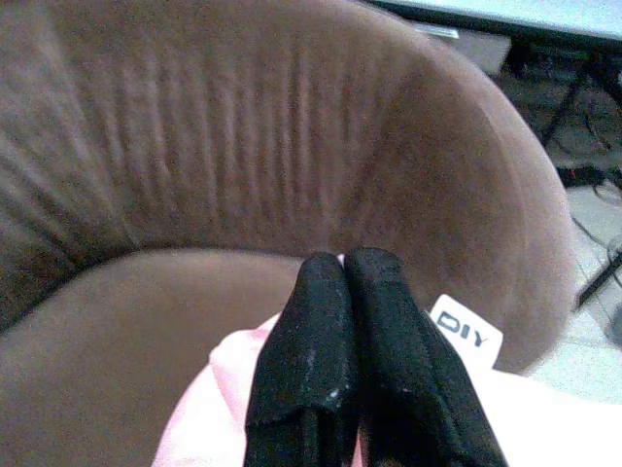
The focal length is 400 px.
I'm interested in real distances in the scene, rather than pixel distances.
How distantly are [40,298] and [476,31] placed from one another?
30.51 inches

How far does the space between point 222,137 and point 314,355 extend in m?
0.528

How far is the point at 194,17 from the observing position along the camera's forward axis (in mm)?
505

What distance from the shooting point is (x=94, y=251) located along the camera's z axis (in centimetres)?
59.8

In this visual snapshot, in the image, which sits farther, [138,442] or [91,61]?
[91,61]

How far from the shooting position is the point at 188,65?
20.28 inches

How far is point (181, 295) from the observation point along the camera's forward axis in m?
0.572

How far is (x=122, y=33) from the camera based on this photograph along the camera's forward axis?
1.637 feet

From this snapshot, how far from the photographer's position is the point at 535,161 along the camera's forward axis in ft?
1.515

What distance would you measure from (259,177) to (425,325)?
528 mm

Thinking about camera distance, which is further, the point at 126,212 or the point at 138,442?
the point at 126,212

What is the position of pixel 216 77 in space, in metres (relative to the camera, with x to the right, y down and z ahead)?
(-0.126, -0.207, 0.522)

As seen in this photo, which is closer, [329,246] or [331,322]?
[331,322]

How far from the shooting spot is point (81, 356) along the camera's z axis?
0.486 metres

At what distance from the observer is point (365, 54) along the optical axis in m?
0.512

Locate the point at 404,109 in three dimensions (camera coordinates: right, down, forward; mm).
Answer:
(118, -160, 509)

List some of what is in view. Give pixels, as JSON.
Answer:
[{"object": "pink pillow", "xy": [544, 419]}, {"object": "small white tag", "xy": [466, 332]}]

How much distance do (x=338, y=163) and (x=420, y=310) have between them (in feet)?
1.638
